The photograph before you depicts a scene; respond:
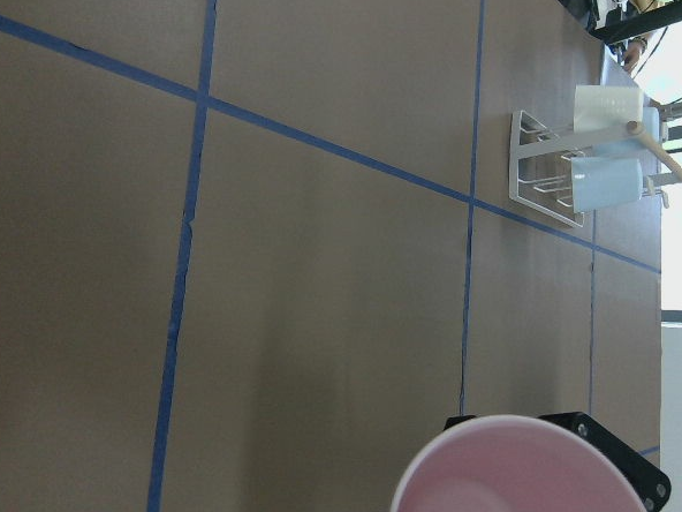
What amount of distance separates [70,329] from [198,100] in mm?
201

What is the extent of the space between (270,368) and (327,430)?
9.6 cm

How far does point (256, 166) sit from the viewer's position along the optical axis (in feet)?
1.551

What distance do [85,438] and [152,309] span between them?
0.321 ft

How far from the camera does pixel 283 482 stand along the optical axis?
0.481 metres

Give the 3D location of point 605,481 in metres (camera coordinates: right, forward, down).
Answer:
(0.127, 0.254, 0.108)

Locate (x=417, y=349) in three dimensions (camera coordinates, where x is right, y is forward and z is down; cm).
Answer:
(8.8, 61.7, 10.9)

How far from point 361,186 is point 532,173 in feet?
1.247

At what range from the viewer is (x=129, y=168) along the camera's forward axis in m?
0.397

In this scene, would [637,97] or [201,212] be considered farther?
[637,97]

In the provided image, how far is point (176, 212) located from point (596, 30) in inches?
43.09

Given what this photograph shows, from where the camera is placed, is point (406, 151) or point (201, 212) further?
point (406, 151)

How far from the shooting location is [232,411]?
0.448 meters

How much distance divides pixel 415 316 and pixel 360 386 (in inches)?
4.44

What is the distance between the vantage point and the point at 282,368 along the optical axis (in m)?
0.484

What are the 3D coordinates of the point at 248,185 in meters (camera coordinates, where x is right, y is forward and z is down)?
(-0.080, 0.467, -0.061)

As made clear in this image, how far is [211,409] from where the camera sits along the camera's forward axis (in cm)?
43.4

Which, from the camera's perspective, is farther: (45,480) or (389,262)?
(389,262)

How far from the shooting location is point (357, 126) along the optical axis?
0.562 metres

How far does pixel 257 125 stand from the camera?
1.560 ft

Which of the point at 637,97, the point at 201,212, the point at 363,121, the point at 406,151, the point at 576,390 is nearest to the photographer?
the point at 201,212

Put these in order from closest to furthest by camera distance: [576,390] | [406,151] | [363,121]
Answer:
[363,121] < [406,151] < [576,390]

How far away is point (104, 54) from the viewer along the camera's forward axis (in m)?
0.388
